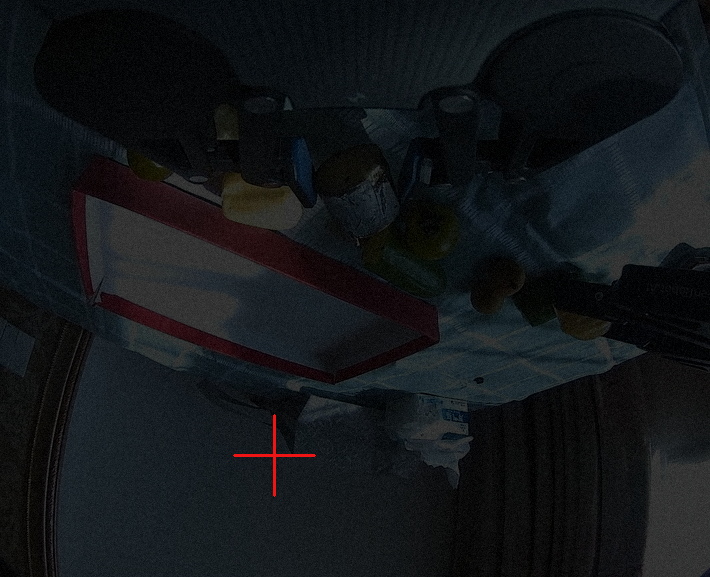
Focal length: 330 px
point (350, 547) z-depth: 72.7 cm
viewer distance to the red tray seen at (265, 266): 20.8 cm
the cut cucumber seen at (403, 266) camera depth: 21.1 cm
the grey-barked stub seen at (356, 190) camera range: 11.7 cm
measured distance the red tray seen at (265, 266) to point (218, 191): 6.0 cm
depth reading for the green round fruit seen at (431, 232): 18.3 cm
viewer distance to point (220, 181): 19.3 cm
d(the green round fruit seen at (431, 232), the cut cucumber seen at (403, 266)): 3.5 cm
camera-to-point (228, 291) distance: 29.6 cm
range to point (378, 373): 44.9 cm
